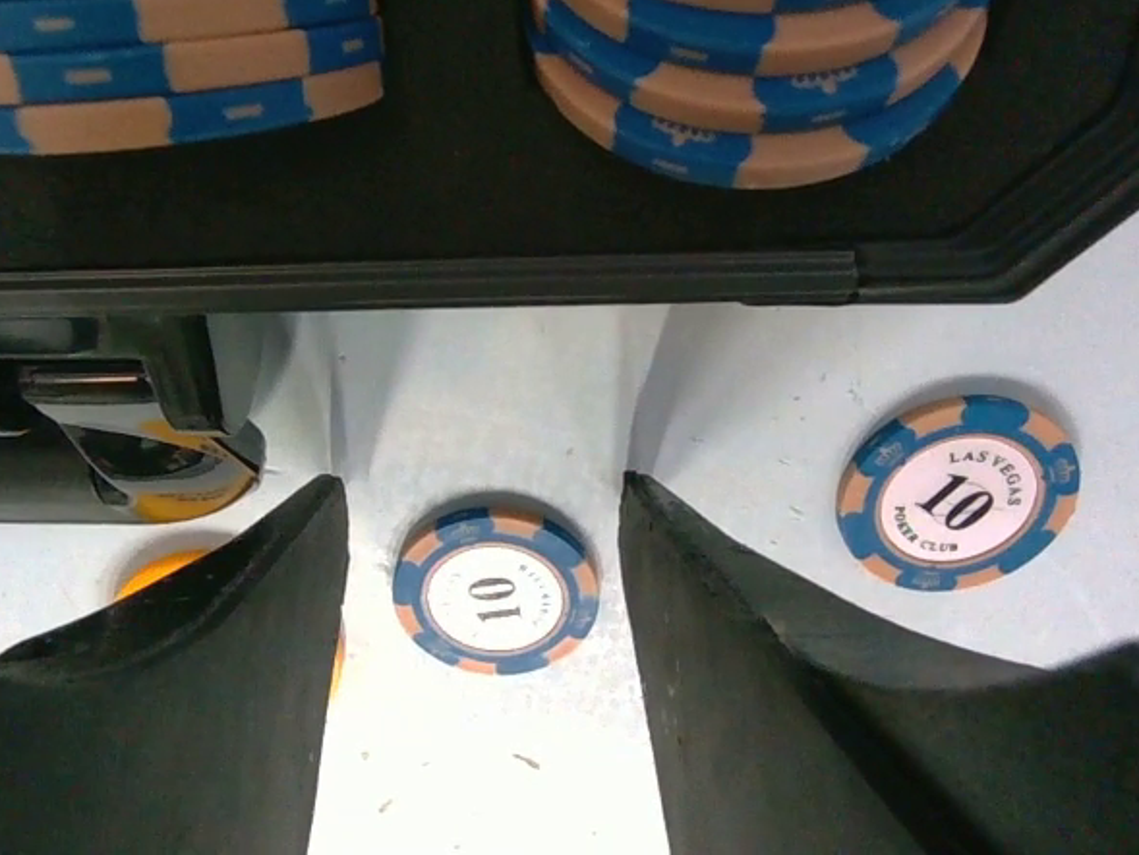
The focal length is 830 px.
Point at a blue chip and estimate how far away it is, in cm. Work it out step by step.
Position in the image: (958, 492)
Endpoints: (841, 532), (1076, 454)
Apparent span = √((1076 − 841)² + (532 − 454)²) = 248 px
True span ≈ 4.0 cm
Distance from the camera = focal length × true span ÷ apparent span = 830 × 4.0 ÷ 248 = 13.4 cm
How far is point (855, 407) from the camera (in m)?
0.14
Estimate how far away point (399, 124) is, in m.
0.07
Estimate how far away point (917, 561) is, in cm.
15.0
